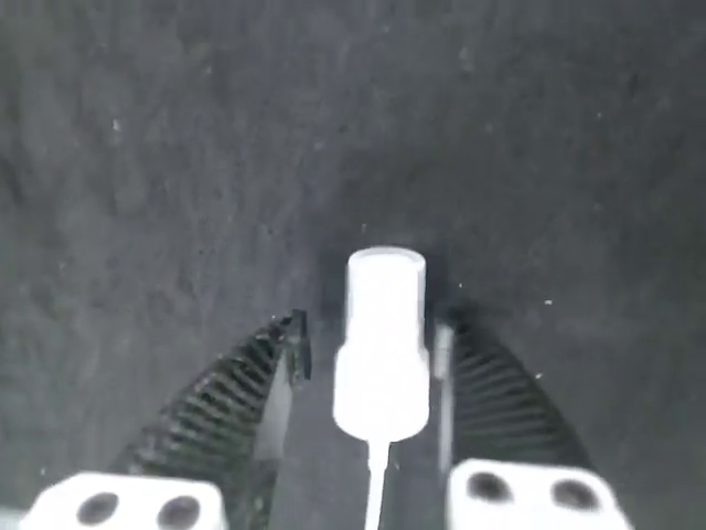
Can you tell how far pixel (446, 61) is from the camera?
about 4.1 inches

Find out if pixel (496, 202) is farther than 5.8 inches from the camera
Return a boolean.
false

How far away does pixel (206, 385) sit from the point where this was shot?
about 4.0 inches

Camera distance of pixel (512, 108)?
about 4.2 inches

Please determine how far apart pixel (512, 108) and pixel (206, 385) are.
about 3.4 inches

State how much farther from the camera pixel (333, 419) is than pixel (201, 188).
about 1.0 inches

